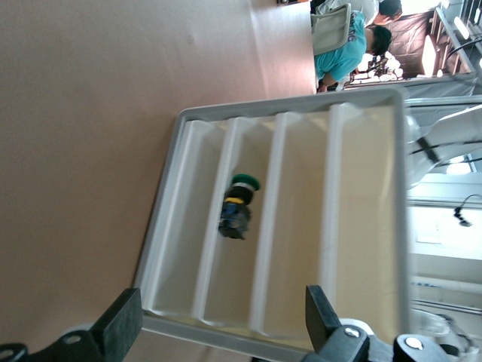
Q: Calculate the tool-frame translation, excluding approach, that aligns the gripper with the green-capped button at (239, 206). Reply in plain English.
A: Move 5 millimetres to the right and 18 millimetres up to align with the green-capped button at (239, 206).
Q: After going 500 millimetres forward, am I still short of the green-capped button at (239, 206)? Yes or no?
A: no
